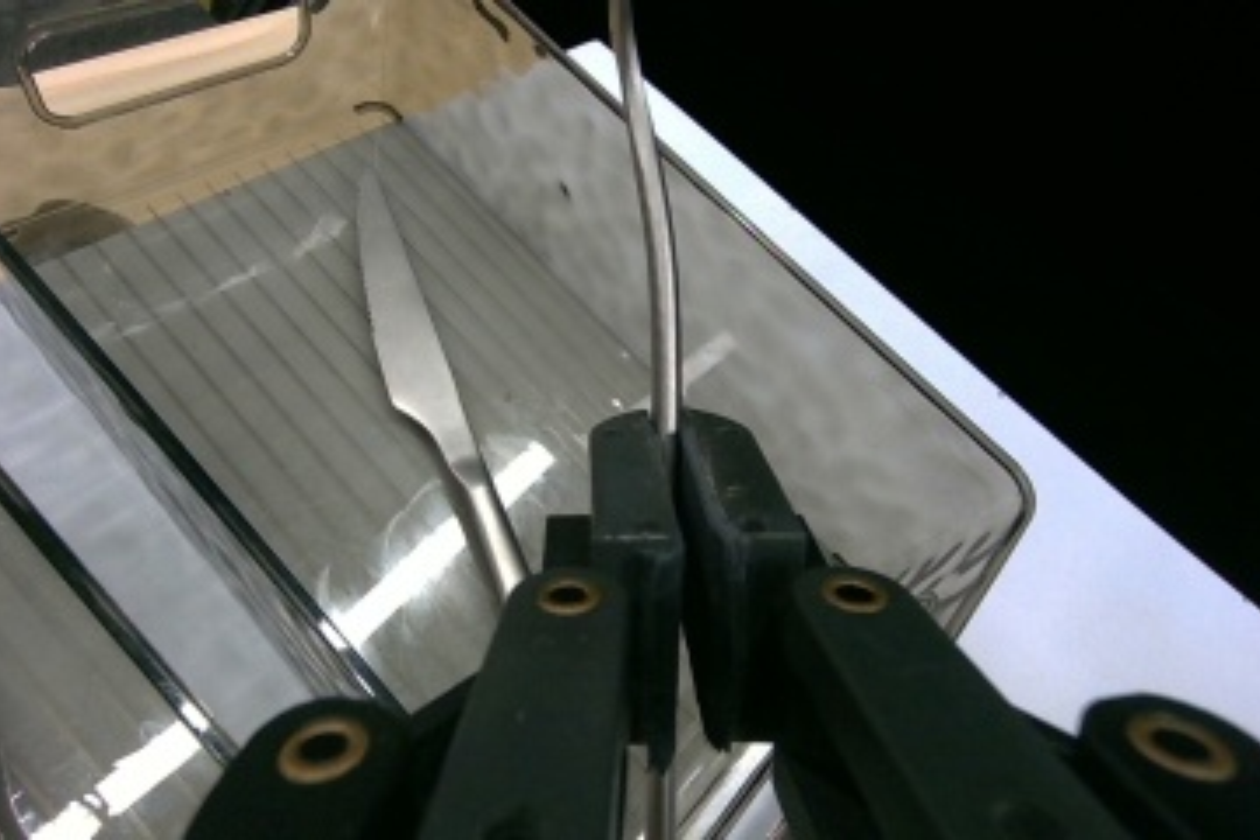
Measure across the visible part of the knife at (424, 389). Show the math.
Real size: about 2.0 cm
Edges: (395, 400), (454, 378)
Size in the image = sqrt((454 - 395)^2 + (400 - 378)^2) = 63 px
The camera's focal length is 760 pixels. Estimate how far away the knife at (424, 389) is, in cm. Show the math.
Distance from the camera = focal length * real size / size in the image = 760 * 2.0 / 63 = 24.1 cm
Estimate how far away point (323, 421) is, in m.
0.227
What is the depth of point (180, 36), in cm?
22.7
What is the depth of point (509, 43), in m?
0.245
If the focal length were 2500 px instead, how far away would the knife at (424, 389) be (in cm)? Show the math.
Distance from the camera = focal length * real size / size in the image = 2500 * 2.0 / 63 = 79.4 cm
